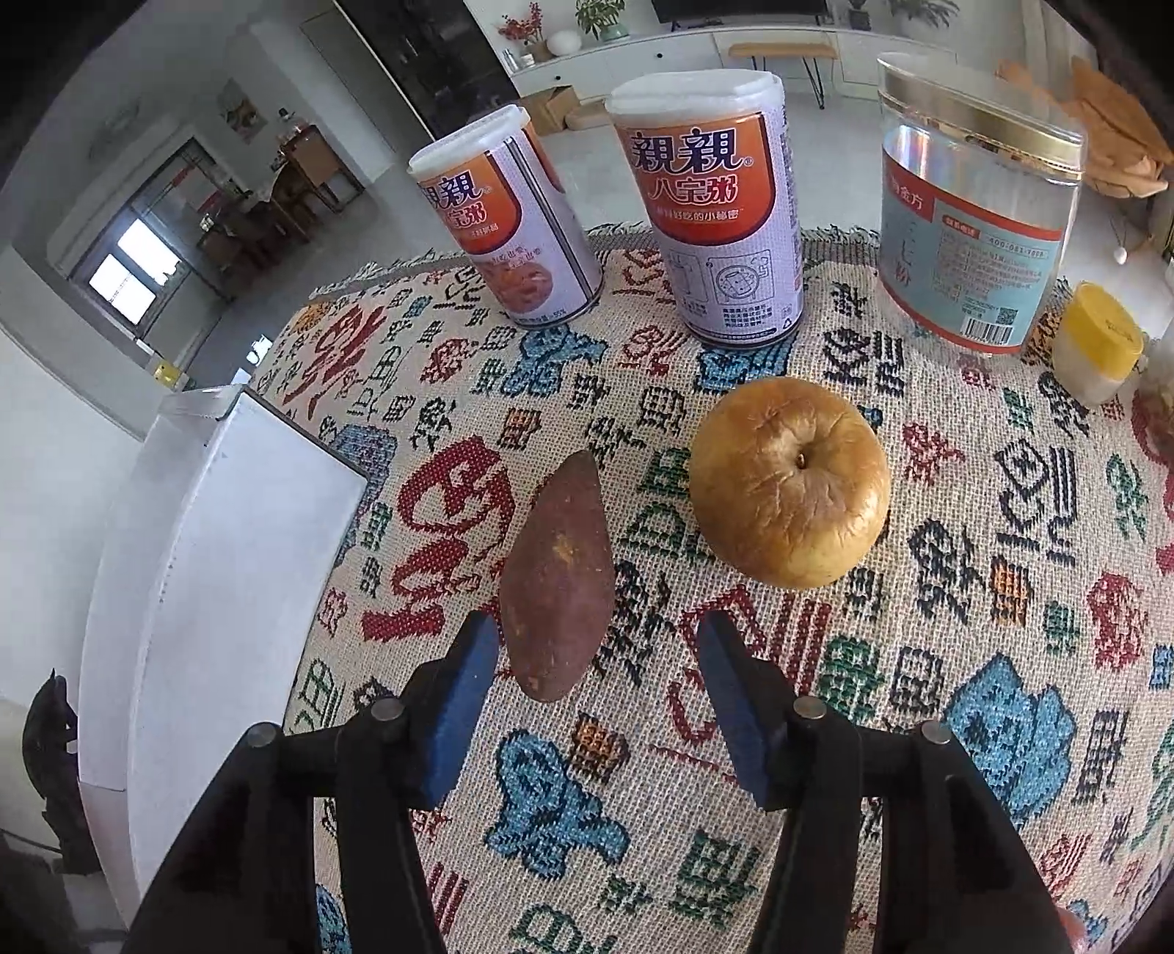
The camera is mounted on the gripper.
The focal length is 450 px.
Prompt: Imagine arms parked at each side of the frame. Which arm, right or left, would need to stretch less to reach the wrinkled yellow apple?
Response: right

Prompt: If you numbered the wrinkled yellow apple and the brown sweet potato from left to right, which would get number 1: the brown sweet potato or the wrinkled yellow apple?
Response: the brown sweet potato

